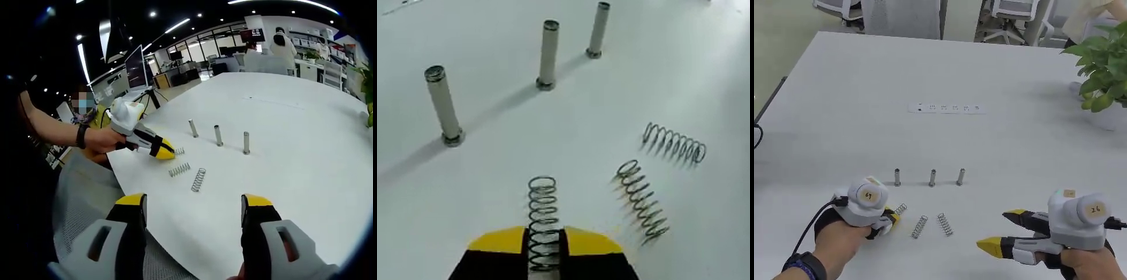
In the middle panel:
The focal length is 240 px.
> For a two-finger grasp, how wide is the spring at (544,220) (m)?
0.017
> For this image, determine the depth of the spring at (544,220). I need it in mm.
129
